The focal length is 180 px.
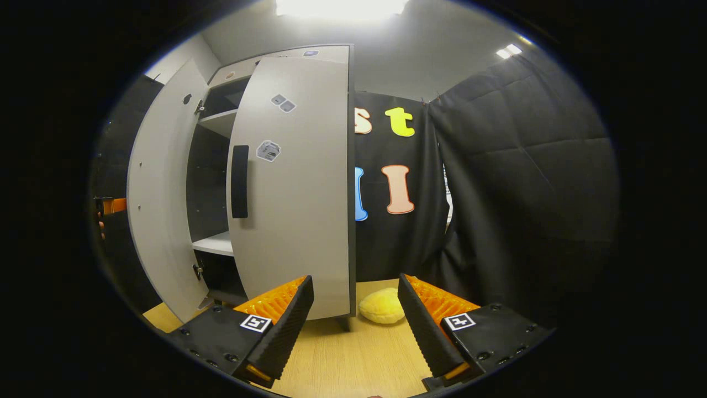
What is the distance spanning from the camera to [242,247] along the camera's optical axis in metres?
0.29

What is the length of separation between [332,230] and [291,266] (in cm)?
12.2

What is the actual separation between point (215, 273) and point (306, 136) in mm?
631

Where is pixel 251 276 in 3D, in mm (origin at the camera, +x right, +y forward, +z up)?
(-214, 297, -175)

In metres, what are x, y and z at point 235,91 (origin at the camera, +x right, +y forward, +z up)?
(-0.445, 0.419, 0.473)

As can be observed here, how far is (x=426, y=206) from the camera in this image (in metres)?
0.98

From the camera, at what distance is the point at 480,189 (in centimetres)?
72.3

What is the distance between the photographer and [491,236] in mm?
633

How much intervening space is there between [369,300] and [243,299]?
41.7cm

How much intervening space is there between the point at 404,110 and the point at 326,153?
1.04 meters

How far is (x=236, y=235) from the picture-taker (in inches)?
11.14

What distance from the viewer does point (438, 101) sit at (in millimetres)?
945

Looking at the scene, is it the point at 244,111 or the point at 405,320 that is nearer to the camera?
the point at 244,111

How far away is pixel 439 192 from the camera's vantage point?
3.256 feet

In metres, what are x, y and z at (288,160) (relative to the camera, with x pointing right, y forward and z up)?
(-0.123, 0.308, 0.091)

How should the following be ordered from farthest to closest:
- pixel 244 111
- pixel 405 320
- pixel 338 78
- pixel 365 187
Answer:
pixel 365 187 > pixel 405 320 > pixel 338 78 > pixel 244 111

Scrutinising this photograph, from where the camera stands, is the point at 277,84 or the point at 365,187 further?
the point at 365,187

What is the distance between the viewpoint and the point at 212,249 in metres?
0.37

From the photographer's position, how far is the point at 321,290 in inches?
13.80

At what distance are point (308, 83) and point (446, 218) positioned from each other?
3.388 ft

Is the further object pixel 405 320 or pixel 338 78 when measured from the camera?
pixel 405 320

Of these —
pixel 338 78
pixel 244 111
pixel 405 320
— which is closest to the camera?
pixel 244 111

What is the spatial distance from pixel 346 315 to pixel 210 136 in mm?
783
